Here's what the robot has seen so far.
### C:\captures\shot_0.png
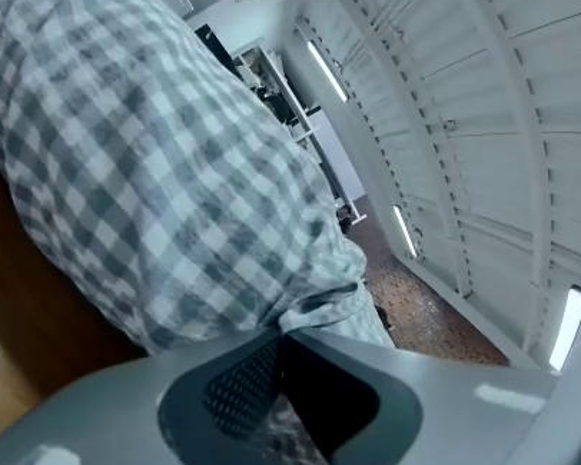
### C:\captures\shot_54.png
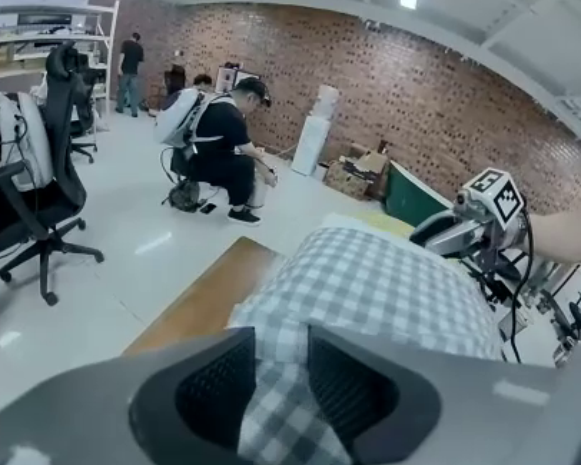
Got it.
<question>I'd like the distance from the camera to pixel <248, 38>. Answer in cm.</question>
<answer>271</answer>
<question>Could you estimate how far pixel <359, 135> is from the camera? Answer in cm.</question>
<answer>294</answer>
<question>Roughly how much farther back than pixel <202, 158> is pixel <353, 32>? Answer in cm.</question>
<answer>100</answer>
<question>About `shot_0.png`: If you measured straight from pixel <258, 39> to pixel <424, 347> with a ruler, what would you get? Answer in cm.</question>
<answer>551</answer>
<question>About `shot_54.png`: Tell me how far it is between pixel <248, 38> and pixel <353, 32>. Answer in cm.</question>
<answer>164</answer>
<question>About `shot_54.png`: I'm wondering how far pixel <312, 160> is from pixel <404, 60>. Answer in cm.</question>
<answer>194</answer>
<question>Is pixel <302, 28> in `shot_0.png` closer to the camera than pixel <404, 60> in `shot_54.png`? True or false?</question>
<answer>false</answer>
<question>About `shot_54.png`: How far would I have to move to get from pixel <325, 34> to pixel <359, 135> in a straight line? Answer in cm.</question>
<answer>158</answer>
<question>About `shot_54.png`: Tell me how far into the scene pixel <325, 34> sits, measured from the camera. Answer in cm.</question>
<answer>245</answer>
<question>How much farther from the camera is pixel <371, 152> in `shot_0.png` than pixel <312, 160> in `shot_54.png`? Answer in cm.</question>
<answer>86</answer>
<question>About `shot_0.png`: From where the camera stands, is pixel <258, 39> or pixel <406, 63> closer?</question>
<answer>pixel <406, 63></answer>
